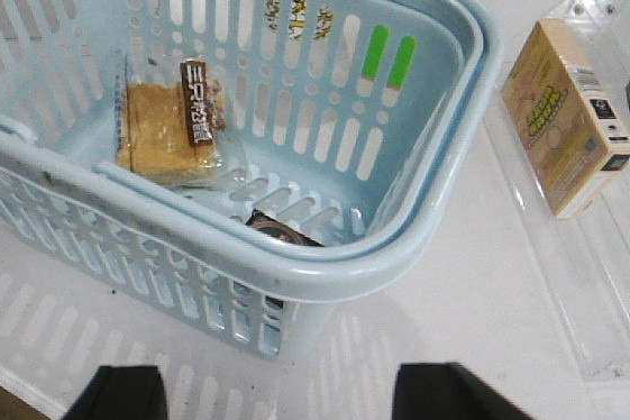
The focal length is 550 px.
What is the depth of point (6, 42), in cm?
36.5
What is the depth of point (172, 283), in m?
0.337
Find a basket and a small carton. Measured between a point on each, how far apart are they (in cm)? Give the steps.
Basket: at (358, 96), depth ≈ 38.4 cm
Small carton: at (574, 137), depth ≈ 43.8 cm
Difference across the image ≈ 17.9 cm
Depth difference = 43.8 - 38.4 = 5.4 cm
Distance = sqrt(difference across the image^2 + depth difference^2) = sqrt(17.9^2 + 5.4^2) = 18.7 cm
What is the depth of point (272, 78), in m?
0.412
